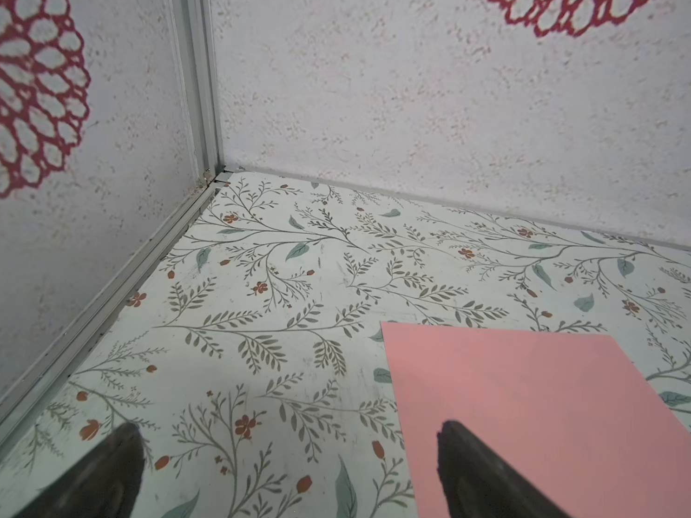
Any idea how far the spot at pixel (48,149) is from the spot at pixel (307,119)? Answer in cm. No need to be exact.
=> 29 cm.
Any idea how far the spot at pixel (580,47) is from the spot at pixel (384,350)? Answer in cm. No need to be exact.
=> 35 cm.
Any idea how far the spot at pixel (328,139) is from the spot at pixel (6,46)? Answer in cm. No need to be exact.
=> 33 cm.
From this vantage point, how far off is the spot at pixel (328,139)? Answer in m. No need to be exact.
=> 0.43 m.
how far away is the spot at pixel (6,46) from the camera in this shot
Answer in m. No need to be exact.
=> 0.18 m.
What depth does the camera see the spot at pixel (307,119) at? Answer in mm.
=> 419 mm.
